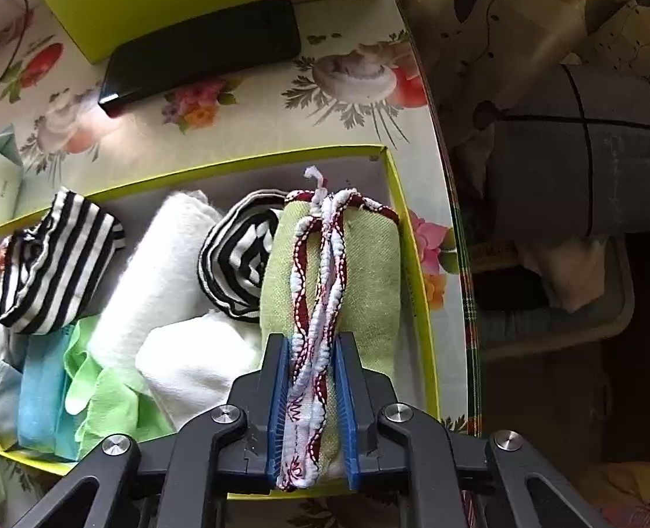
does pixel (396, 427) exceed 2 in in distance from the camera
Yes.

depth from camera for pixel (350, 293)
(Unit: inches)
The camera is 4.9 in from pixel (350, 293).

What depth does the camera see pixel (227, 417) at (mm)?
Depth: 77 mm.

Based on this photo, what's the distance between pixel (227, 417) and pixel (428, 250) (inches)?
Around 5.2 in.

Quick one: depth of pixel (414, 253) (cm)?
14.8 cm from the camera.

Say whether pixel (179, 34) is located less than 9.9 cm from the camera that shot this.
No.

